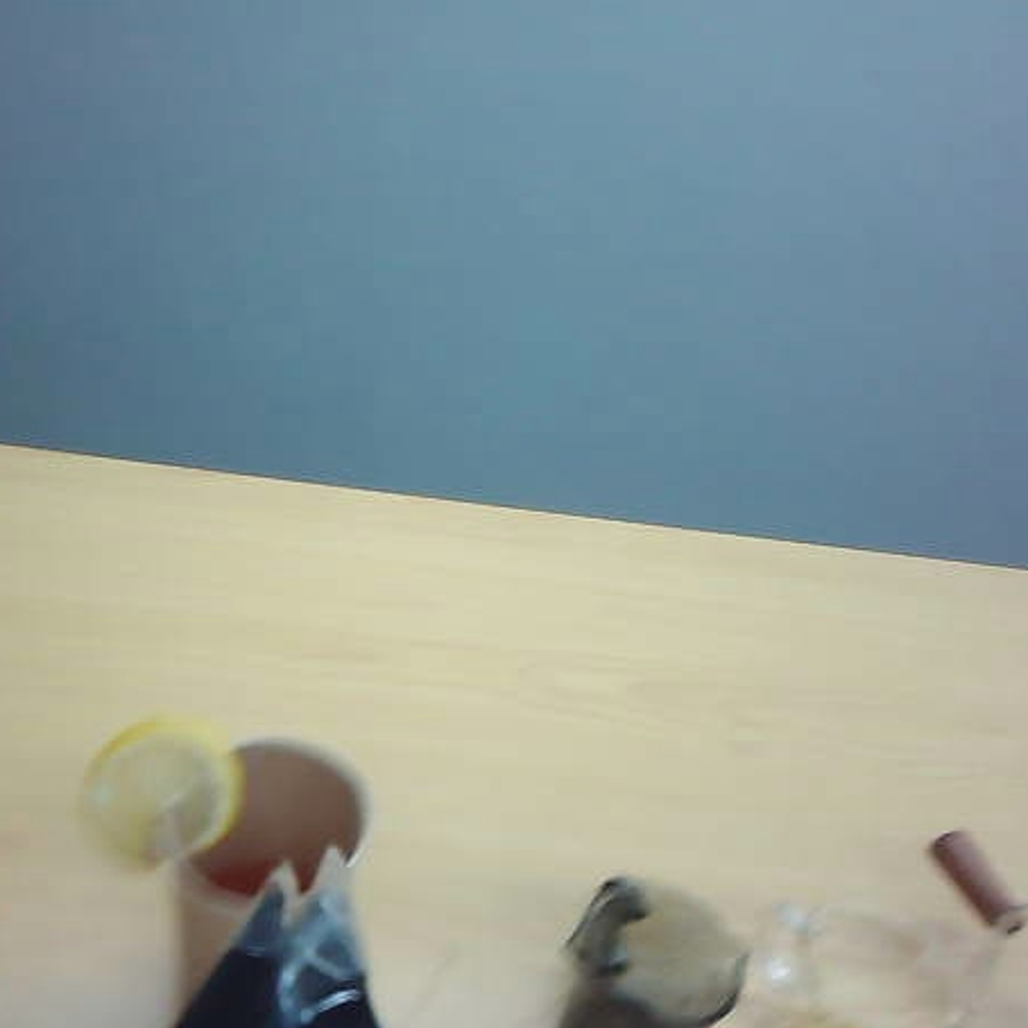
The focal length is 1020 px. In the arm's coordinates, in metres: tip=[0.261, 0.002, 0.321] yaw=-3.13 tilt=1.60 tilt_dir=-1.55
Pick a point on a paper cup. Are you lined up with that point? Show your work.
Paper cup: pixel (257, 850)
Where the gripper would land if lowered straight down: below the picture
Gap right in the picture ≈ -0.028 m
Gap up in the picture ≈ 0.233 m
Picture right, in the arm's axes = (cos(yaw), sin(yaw)) = (cos(-3.13), sin(-3.13)) = (-1.000, -0.012)
Picture up, in the arm's axes = (-sin(yaw), cos(yaw)) = (0.012, -1.000)
Move = gap right × picture right + gap up × picture up = -0.028 × (-1.000, -0.012) + 0.233 × (0.012, -1.000) = (0.031, -0.233) m
Target = tip + move = (0.261, 0.002) + (0.031, -0.233) = (0.292, -0.231) m
Length of the move = √(0.031² + (-0.233)²) = 0.235 m
Lined up (within 0.02 m)? 0.235 ≥ 0.02, so no
